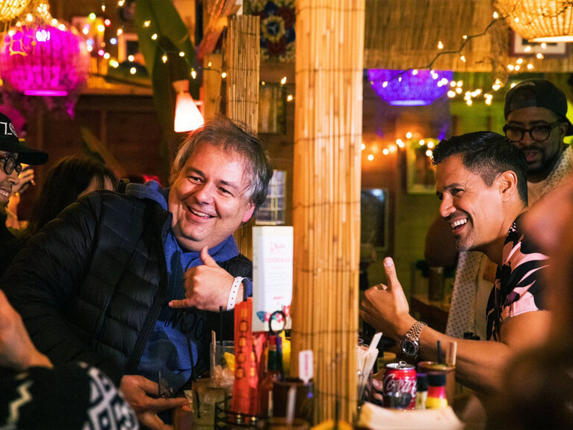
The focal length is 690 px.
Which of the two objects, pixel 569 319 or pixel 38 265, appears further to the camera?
pixel 38 265

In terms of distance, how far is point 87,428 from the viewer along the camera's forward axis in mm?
1090

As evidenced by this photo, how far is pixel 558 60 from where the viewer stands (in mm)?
5354

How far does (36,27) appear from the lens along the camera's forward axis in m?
4.68

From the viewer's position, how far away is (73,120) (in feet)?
24.3

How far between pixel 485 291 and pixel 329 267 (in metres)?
2.29

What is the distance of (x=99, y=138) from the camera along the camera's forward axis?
24.5ft

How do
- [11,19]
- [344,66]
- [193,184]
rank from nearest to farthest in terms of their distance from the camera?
1. [344,66]
2. [193,184]
3. [11,19]

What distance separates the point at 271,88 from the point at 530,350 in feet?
17.1

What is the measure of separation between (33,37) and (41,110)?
2416 mm

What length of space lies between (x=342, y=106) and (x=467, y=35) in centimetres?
386

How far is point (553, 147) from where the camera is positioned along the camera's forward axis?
361 cm

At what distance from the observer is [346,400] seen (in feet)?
4.93

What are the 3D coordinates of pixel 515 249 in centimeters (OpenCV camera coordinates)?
(74, 11, 220)

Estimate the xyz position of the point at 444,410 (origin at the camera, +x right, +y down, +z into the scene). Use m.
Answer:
(0.32, 0.39, 1.36)

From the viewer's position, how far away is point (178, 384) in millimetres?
2317

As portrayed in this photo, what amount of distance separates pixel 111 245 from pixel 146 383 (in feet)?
1.56

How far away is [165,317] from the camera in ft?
7.69

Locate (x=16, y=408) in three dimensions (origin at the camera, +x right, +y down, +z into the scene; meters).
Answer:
(-0.42, 0.30, 1.07)

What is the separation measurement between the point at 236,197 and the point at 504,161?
1.02m

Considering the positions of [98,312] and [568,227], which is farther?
[98,312]

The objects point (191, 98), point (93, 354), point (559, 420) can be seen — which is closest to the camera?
point (559, 420)

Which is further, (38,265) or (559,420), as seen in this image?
(38,265)
